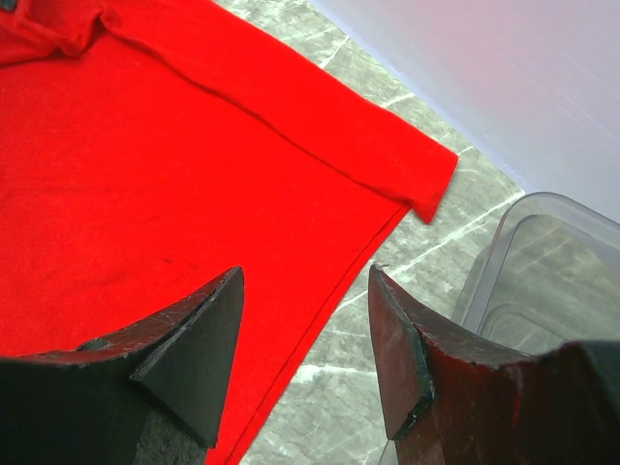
1. how far the surface at column 337, row 280 from the surface at column 384, row 136
Tell me briefly.
Looks like 14.5cm.
2. How far apart are the surface at column 527, row 44 and the surface at column 268, row 75 in real space, point to point? Tell me briefly.
Looks like 22.3cm.
3. how about the surface at column 384, row 136, is it farther than 25cm from the camera
Reply YES or NO.
YES
4. Which is closer to the camera if you compare the surface at column 527, row 44 and the surface at column 387, row 21? Tell me briefly.
It's the surface at column 527, row 44.
5. Please report the distance between the lens and the surface at column 201, row 165. Tell me briefly.
34.6cm or so.
6. What depth would a depth sensor at the camera report for the surface at column 268, row 75? Tell me briefly.
Around 37.0cm.
7. Tell me if the surface at column 541, row 44 is beyond 40cm from the camera. Reply YES or NO.
NO
